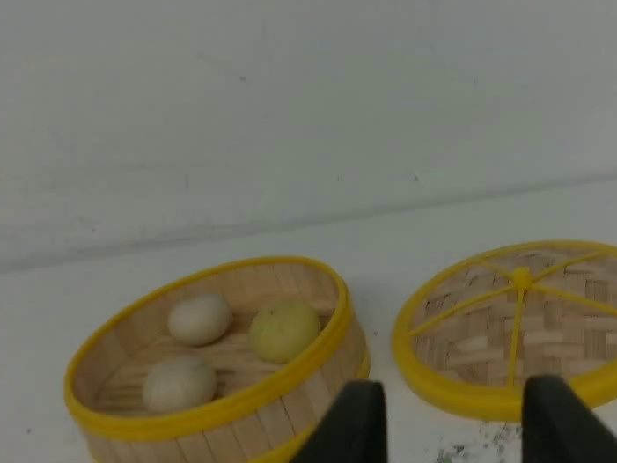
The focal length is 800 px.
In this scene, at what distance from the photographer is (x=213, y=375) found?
61.1cm

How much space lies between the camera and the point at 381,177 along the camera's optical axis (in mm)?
859

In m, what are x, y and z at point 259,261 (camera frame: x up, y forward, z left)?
(-0.027, 0.731, 0.044)

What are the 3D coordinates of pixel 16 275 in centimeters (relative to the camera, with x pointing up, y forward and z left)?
(-5.6, 106.6, 36.2)

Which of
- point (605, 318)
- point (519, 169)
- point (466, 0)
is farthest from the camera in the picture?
point (519, 169)

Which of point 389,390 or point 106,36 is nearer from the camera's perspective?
point 389,390

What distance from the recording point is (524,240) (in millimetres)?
745

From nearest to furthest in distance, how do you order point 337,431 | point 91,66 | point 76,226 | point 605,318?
point 337,431, point 605,318, point 91,66, point 76,226

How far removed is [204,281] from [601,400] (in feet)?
1.199

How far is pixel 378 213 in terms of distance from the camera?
88.6 centimetres

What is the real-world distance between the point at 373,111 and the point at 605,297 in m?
0.339

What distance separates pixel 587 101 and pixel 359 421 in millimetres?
720

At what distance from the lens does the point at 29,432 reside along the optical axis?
2.327 feet

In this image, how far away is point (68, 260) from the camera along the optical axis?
104.8 cm

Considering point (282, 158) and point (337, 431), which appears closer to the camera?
point (337, 431)

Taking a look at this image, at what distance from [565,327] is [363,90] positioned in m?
0.359

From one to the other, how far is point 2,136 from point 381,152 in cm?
44.3

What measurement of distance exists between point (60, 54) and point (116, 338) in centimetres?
35.8

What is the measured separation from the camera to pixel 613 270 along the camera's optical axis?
0.602 metres

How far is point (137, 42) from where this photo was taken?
2.815 feet

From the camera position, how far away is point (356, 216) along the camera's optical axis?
897mm

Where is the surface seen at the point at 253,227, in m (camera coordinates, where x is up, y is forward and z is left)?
(0.005, 0.947, 0.063)

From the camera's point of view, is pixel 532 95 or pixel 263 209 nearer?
pixel 532 95
